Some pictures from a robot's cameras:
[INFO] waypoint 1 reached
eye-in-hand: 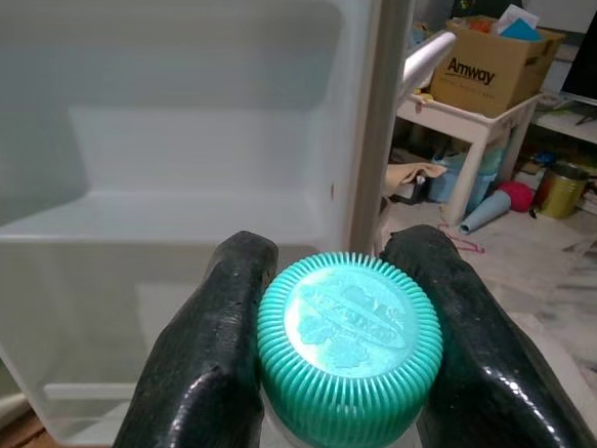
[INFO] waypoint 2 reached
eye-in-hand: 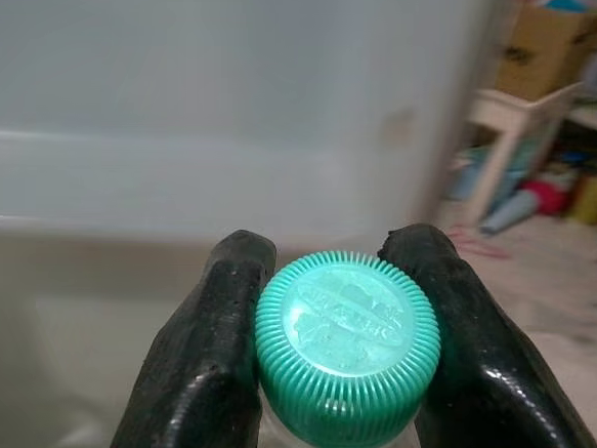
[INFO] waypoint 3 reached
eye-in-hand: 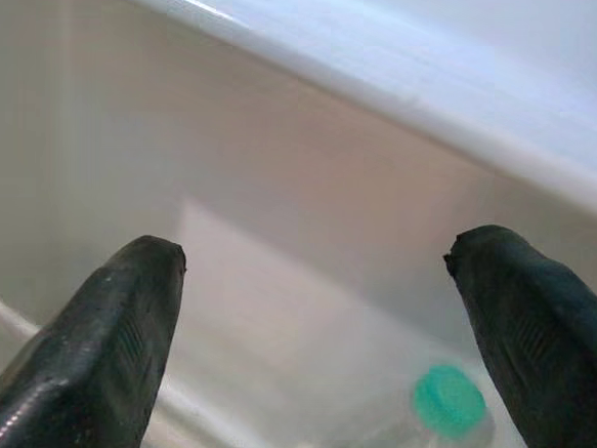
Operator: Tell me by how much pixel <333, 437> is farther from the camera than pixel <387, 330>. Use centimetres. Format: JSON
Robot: {"estimate_cm": 6.6}
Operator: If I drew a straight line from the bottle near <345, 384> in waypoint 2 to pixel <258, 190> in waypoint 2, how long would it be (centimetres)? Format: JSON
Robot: {"estimate_cm": 14.7}
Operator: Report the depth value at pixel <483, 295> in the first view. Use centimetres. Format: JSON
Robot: {"estimate_cm": 7.0}
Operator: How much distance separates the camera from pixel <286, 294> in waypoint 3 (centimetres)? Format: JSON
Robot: {"estimate_cm": 24.3}
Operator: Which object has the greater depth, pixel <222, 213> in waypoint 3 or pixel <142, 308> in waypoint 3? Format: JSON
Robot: {"estimate": "pixel <222, 213> in waypoint 3"}
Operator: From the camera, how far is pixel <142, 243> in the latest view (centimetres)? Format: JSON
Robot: {"estimate_cm": 8.7}
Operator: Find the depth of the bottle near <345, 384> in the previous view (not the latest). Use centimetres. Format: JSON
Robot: {"estimate_cm": 6.0}
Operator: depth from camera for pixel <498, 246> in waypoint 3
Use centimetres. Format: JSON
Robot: {"estimate_cm": 8.3}
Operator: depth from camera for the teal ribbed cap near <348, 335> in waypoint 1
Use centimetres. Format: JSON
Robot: {"estimate_cm": 6.6}
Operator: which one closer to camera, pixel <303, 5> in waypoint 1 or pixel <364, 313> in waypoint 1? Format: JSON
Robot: {"estimate": "pixel <364, 313> in waypoint 1"}
